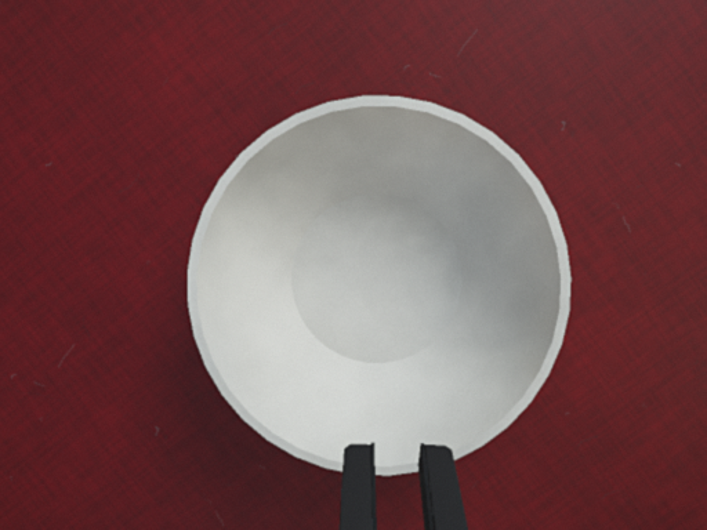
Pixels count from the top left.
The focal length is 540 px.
| lens-to-pixel (318, 15) distance | 198 millimetres. |
| straight-line distance pixel (454, 60) to the bowl at (379, 283) | 87 millimetres. |
| depth of the bowl at (379, 283) | 202 millimetres. |
| pixel (40, 3) observed depth | 201 millimetres. |
